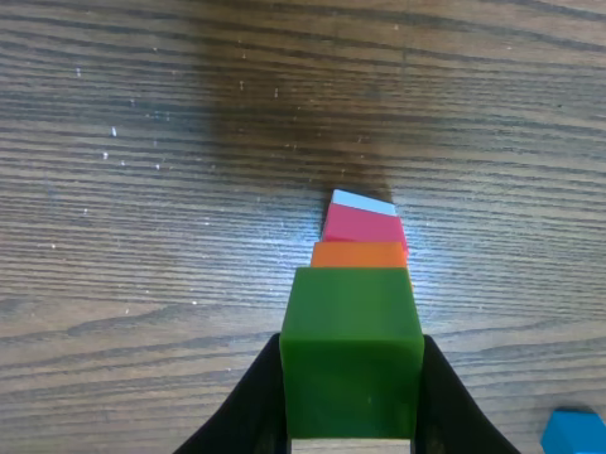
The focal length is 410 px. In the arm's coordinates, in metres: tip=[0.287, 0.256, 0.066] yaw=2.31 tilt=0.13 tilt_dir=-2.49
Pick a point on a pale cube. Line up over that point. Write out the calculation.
Pale cube: pixel (362, 202)
Going straight down, the gripper lands at: (350, 358)
Gap right in the picture ≈ 0.005 m
Gap up in the picture ≈ 0.016 m
Picture right, in the arm's axes = (cos(yaw), sin(yaw)) = (cos(2.31), sin(2.31)) = (-0.674, 0.739)
Picture up, in the arm's axes = (-sin(yaw), cos(yaw)) = (-0.739, -0.674)
Move = gap right * picture right + gap up * picture up = 0.005 * (-0.674, 0.739) + 0.016 * (-0.739, -0.674) = (-0.015, -0.007) m
Goal = tip + move = (0.287, 0.256) + (-0.015, -0.007) = (0.272, 0.249) m
Distance to move = sqrt((-0.015)^2 + (-0.007)^2) = 0.017 m
Lined up before the move (within 0.02 m)? 0.017 < 0.02, so yes
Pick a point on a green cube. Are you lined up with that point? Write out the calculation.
Green cube: pixel (351, 320)
Going straight down, the gripper lands at: (350, 358)
Gap right in the picture ≈ 0.001 m
Gap up in the picture ≈ 0.017 m
Picture right, in the arm's axes = (cos(yaw), sin(yaw)) = (cos(2.31), sin(2.31)) = (-0.674, 0.739)
Picture up, in the arm's axes = (-sin(yaw), cos(yaw)) = (-0.739, -0.674)
Move = gap right * picture right + gap up * picture up = 0.001 * (-0.674, 0.739) + 0.017 * (-0.739, -0.674) = (-0.013, -0.011) m
Goal = tip + move = (0.287, 0.256) + (-0.013, -0.011) = (0.274, 0.245) m
Distance to move = sqrt((-0.013)^2 + (-0.011)^2) = 0.017 m
Lined up (within 0.02 m)? 0.017 < 0.02, so yes
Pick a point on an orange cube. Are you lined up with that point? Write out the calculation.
Orange cube: pixel (360, 255)
Going straight down, the gripper lands at: (350, 358)
Gap right in the picture ≈ 0.003 m
Gap up in the picture ≈ 0.016 m
Picture right, in the arm's axes = (cos(yaw), sin(yaw)) = (cos(2.31), sin(2.31)) = (-0.674, 0.739)
Picture up, in the arm's axes = (-sin(yaw), cos(yaw)) = (-0.739, -0.674)
Move = gap right * picture right + gap up * picture up = 0.003 * (-0.674, 0.739) + 0.016 * (-0.739, -0.674) = (-0.014, -0.009) m
Goal = tip + move = (0.287, 0.256) + (-0.014, -0.009) = (0.273, 0.247) m
Distance to move = sqrt((-0.014)^2 + (-0.009)^2) = 0.017 m
Lined up (within 0.02 m)? 0.017 < 0.02, so yes
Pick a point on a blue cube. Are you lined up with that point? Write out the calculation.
Blue cube: pixel (578, 433)
Going straight down, the gripper lands at: (350, 358)
Gap right in the picture ≈ 0.118 m
Gap up in the picture ≈ -0.105 m
Picture right, in the arm's axes = (cos(yaw), sin(yaw)) = (cos(2.31), sin(2.31)) = (-0.674, 0.739)
Picture up, in the arm's axes = (-sin(yaw), cos(yaw)) = (-0.739, -0.674)
Move = gap right * picture right + gap up * picture up = 0.118 * (-0.674, 0.739) + (-0.105) * (-0.739, -0.674) = (-0.002, 0.158) m
Goal = tip + move = (0.287, 0.256) + (-0.002, 0.158) = (0.285, 0.414) m
Distance to move = sqrt((-0.002)^2 + 0.158^2) = 0.158 m
Lined up (within 0.02 m)? 0.158 >= 0.02, so no
